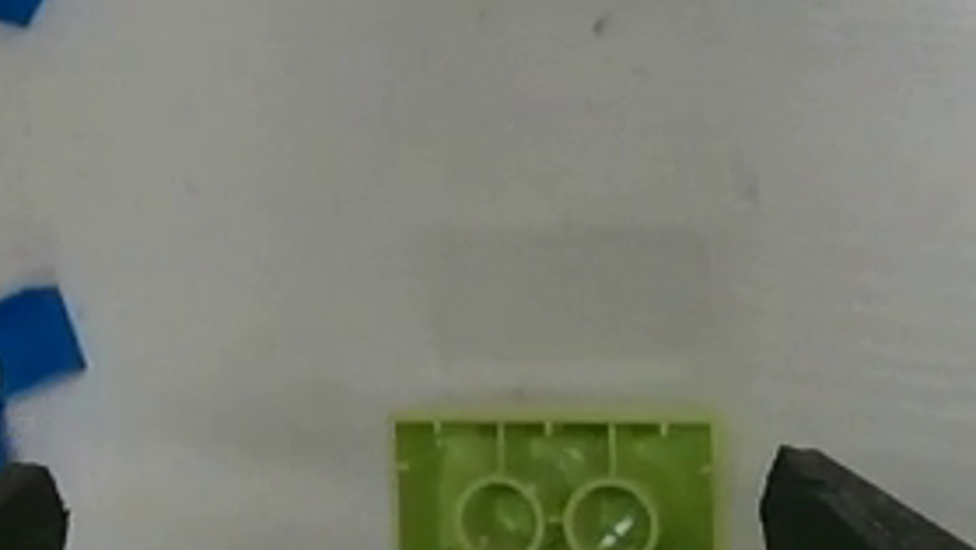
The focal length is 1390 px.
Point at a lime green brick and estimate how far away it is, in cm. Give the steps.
Location: (540, 523)
Edges: (400, 525), (715, 525)
Apparent size = 715 − 400 = 315 px
Real size ≈ 4.5 cm
Depth = focal length × real size / apparent size = 1390 × 4.5 / 315 = 19.9 cm
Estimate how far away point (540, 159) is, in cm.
21.3
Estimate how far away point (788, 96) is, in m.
0.201
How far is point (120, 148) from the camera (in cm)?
23.5
